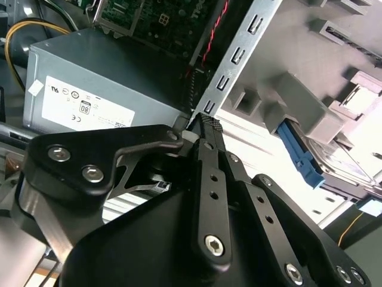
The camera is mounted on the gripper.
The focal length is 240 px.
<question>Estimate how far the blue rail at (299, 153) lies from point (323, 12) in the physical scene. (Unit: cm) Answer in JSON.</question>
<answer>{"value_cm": 17.9}</answer>
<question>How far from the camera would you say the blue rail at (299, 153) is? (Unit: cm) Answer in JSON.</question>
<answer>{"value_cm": 27.9}</answer>
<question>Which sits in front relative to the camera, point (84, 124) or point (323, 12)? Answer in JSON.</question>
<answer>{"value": "point (84, 124)"}</answer>
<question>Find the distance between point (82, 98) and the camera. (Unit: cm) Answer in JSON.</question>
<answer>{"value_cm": 20.4}</answer>
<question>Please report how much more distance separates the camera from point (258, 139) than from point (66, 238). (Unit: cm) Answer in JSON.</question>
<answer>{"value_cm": 34.2}</answer>
